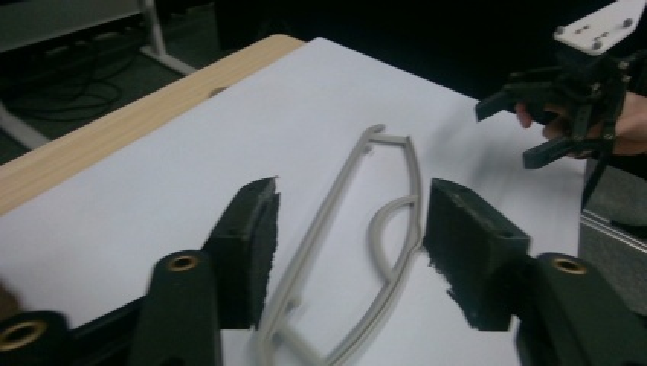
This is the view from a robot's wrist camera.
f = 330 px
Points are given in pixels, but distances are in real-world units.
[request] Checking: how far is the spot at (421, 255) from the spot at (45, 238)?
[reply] 36.8 cm
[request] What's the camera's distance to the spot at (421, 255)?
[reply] 34.2 cm
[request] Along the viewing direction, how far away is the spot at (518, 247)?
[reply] 6.8 cm
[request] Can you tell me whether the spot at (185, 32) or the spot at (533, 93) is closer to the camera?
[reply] the spot at (533, 93)
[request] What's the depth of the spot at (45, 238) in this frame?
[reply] 31.1 cm
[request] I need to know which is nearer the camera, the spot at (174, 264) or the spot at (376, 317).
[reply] the spot at (174, 264)
